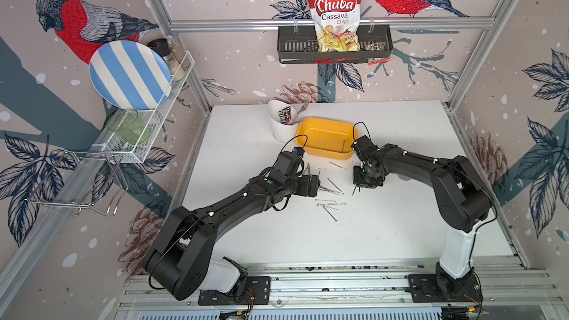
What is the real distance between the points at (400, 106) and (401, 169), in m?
0.66
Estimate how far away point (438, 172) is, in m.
0.53
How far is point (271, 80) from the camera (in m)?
1.20
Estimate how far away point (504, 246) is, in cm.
83.8
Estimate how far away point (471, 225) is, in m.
0.52
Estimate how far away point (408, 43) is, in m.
1.06
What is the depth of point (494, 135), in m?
1.00
